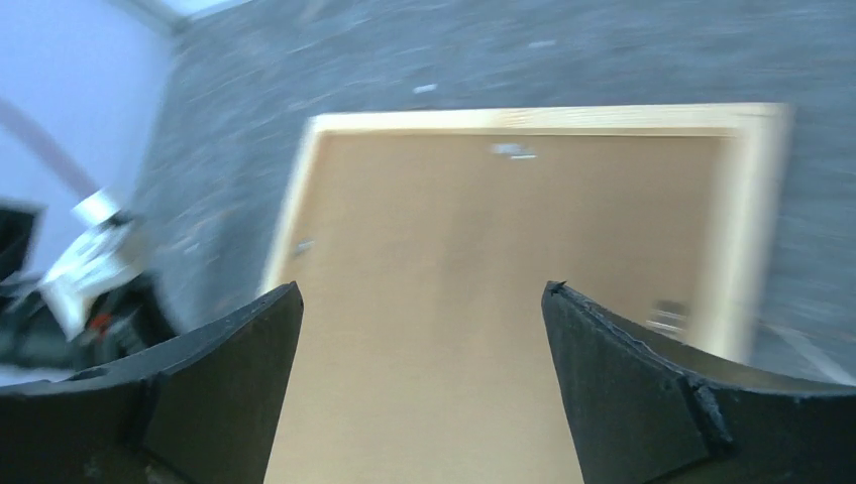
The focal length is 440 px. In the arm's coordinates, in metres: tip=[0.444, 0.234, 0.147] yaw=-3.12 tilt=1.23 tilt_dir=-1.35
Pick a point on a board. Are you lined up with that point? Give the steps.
Board: pixel (453, 207)
Going straight down, the gripper lands at: (537, 327)
Error right in the image ≈ -0.053 m
Error up in the image ≈ 0.088 m
Image right, in the arm's axes = (cos(yaw), sin(yaw)) = (cos(-3.12), sin(-3.12)) = (-1.000, -0.022)
Image up, in the arm's axes = (-sin(yaw), cos(yaw)) = (0.022, -1.000)
Move = error right * image right + error up * image up = -0.053 * (-1.000, -0.022) + 0.088 * (0.022, -1.000) = (0.055, -0.087) m
Goal = tip + move = (0.444, 0.234) + (0.055, -0.087) = (0.499, 0.147) m
Distance to move = sqrt(0.055^2 + (-0.087)^2) = 0.103 m
Lined up (within 0.02 m)? 0.103 >= 0.02, so no
